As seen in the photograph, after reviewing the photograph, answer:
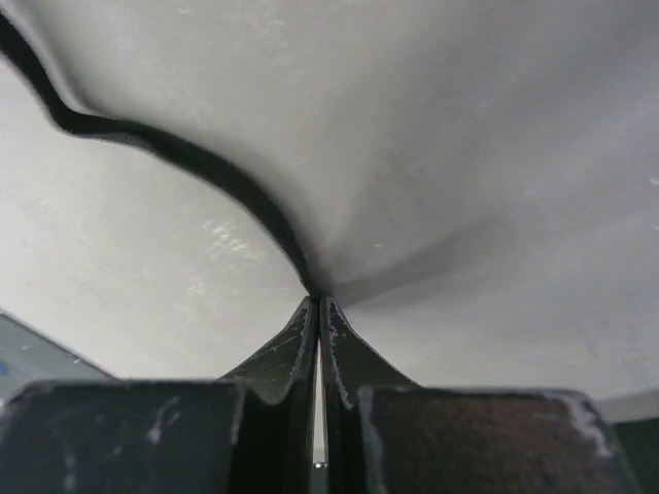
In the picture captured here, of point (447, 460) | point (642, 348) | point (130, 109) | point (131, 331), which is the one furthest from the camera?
point (131, 331)

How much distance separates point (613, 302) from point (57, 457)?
0.469ft

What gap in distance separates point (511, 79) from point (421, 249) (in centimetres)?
5.4

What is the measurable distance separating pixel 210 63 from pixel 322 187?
1.70 inches

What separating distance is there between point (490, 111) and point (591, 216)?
0.042 meters

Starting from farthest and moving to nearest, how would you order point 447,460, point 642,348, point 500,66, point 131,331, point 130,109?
point 131,331
point 642,348
point 130,109
point 500,66
point 447,460

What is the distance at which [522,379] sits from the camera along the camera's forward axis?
0.159m

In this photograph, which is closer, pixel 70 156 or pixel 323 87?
pixel 323 87

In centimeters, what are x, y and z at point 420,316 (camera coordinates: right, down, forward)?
(3.3, 2.4, 14.6)

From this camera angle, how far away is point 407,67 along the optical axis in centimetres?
9.1

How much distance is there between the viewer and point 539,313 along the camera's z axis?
0.133m

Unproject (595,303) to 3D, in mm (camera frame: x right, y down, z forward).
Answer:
(84, 17, 125)

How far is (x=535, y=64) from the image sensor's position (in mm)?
85

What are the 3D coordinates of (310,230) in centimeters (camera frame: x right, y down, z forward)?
(-0.6, -0.6, 12.9)

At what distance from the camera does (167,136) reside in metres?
0.116

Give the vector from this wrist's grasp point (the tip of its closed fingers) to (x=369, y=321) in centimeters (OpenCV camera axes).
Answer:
(1.9, 0.7, 0.4)

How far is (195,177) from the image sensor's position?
12.4 centimetres

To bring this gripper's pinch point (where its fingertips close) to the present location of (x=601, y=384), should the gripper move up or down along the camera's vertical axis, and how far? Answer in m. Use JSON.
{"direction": "down", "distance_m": 0.031}

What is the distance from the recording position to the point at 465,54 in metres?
0.087

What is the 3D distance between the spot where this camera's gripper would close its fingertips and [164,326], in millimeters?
83

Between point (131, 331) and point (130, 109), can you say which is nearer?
point (130, 109)

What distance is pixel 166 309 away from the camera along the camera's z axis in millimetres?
175

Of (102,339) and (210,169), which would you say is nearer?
(210,169)

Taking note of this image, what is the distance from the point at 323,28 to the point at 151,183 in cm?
7.4

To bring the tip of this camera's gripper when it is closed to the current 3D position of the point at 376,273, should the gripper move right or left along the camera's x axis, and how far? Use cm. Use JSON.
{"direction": "right", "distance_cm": 1.9}

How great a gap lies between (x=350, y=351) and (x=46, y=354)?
21.5cm

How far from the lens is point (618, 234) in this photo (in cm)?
10.8
